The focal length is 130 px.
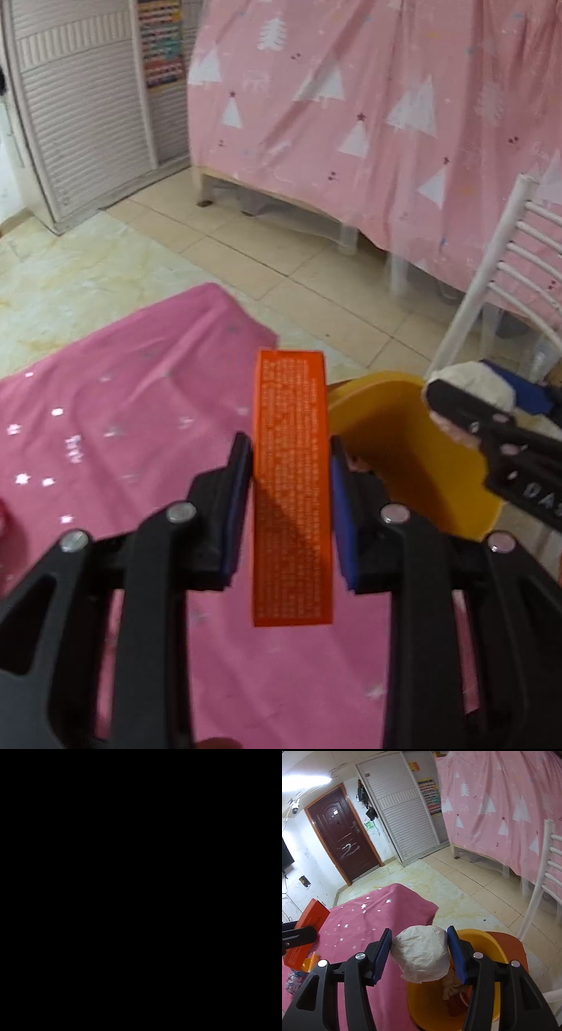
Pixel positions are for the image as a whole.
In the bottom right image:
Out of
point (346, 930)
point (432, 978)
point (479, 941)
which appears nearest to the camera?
point (432, 978)

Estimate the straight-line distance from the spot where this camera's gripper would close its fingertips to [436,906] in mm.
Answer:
287

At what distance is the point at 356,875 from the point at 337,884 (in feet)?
1.595

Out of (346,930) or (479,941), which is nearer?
(346,930)

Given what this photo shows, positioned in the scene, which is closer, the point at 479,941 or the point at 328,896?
the point at 479,941

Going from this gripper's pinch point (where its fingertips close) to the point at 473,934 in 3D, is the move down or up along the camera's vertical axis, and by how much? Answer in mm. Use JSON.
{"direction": "down", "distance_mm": 56}

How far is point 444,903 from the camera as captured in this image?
4.246 ft

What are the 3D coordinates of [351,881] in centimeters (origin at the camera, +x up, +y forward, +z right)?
(22.9, 257.3, -153.1)

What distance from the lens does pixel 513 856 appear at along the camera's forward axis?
2.994ft

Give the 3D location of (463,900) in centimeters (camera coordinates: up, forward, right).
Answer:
(-8.6, 124.1, 40.8)

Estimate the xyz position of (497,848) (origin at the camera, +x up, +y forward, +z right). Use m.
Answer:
(0.417, 1.067, 0.720)

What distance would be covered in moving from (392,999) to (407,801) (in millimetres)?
2260

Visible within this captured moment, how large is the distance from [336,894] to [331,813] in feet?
5.596

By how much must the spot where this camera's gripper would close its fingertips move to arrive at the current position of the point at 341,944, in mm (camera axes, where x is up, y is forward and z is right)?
(-67, 95, -166)

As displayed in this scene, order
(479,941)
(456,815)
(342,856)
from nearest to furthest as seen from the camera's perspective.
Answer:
(479,941)
(456,815)
(342,856)

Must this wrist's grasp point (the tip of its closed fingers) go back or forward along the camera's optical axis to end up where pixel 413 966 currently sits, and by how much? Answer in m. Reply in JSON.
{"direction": "back", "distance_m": 0.042}

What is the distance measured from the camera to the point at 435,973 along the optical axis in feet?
0.273

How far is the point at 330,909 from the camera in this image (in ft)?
1.161

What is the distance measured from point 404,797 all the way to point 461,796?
995mm

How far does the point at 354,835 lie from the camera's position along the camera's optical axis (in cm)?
219.8

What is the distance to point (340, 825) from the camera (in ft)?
6.517

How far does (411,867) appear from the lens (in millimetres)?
2172

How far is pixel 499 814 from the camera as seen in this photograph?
888 mm

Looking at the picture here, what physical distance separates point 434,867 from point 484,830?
0.947 metres

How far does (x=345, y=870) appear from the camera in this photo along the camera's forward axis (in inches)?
95.65

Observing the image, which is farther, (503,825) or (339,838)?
(339,838)

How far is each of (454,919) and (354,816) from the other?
8.166 ft
